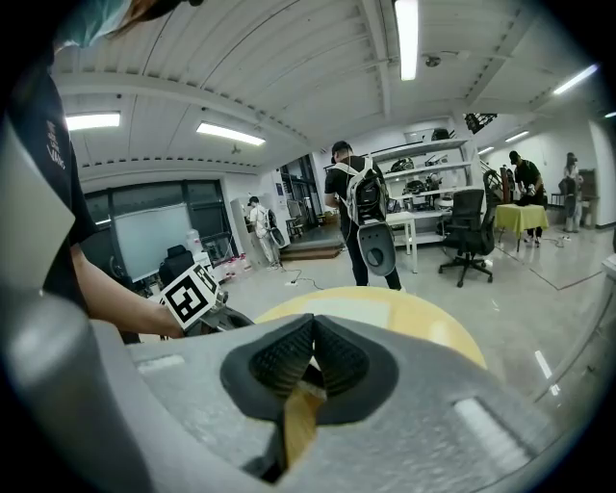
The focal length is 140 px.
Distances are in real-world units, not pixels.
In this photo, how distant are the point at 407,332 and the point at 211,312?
0.399m

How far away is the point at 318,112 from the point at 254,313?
354.8 cm

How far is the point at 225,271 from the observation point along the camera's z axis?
3011mm

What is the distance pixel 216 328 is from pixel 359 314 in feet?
1.097

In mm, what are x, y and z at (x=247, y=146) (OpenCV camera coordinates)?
(-1462, -2227, 2864)

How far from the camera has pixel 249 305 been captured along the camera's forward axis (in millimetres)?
1946

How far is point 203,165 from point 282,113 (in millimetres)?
2231

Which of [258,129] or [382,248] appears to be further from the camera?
[258,129]

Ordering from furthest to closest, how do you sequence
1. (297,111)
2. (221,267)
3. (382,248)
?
(221,267) > (297,111) > (382,248)

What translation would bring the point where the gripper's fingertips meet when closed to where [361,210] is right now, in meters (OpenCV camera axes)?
(0.429, -0.328, 1.067)

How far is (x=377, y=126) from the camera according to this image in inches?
100.54

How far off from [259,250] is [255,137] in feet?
8.430

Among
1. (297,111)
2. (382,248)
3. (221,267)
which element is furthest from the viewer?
(221,267)

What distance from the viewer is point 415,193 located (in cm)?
217.4

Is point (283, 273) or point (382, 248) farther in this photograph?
point (283, 273)

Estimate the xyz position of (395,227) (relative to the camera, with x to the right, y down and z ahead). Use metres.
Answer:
(1.919, -0.354, 3.065)

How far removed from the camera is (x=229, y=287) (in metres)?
2.786

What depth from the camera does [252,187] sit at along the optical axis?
13.371 ft

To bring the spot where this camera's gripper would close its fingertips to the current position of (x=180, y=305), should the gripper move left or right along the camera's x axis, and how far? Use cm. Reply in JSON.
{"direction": "left", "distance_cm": 18.1}

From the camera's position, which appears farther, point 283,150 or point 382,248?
point 283,150

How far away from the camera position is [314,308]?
1.470 feet

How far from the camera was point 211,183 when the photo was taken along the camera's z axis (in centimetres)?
338.0

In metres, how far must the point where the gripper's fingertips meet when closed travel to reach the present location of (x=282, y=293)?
2.194

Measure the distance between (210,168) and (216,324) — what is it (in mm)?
4100

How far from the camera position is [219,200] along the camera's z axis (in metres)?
3.557

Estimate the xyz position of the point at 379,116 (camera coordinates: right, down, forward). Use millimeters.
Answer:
(1491, -2769, 2405)

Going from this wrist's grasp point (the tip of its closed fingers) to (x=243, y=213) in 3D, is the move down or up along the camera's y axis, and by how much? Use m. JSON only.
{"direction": "up", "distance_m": 0.791}
